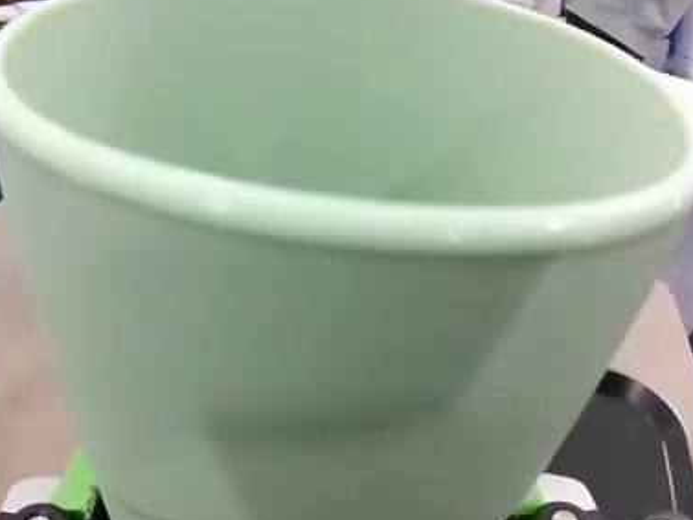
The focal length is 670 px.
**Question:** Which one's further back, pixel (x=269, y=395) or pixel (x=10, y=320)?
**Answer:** pixel (x=10, y=320)

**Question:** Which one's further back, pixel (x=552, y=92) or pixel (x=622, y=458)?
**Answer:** pixel (x=622, y=458)

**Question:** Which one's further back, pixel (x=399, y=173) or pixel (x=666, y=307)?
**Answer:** pixel (x=666, y=307)

